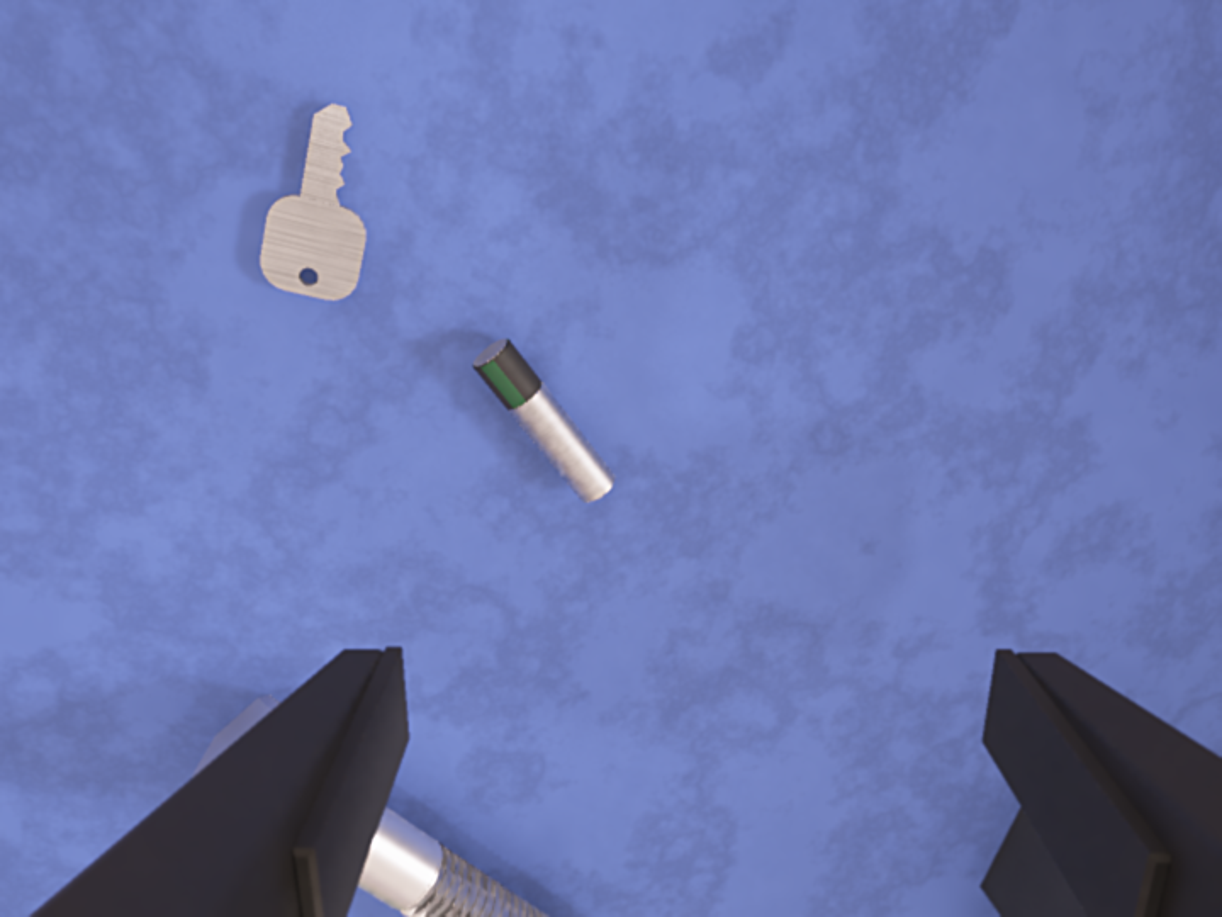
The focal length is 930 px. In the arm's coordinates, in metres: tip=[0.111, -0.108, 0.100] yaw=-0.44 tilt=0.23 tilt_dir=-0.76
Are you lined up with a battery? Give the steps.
Battery: pixel (543, 420)
Going straight down, the gripper lands at: (560, 408)
Offset right in the image: about -0.005 m
Offset up in the image: about -0.001 m
Image right, in the arm's axes = (cos(yaw), sin(yaw)) = (cos(-0.44), sin(-0.44)) = (0.905, -0.426)
Image up, in the arm's axes = (-sin(yaw), cos(yaw)) = (0.426, 0.905)
Move = offset right * image right + offset up * image up = -0.005 * (0.905, -0.426) + (-0.001) * (0.426, 0.905) = (-0.005, 0.001) m
New position = tip + move = (0.111, -0.108) + (-0.005, 0.001) = (0.106, -0.107) m
Length of the move = sqrt((-0.005)^2 + 0.001^2) = 0.005 m
Lined up (within 0.02 m)? 0.005 < 0.02, so yes
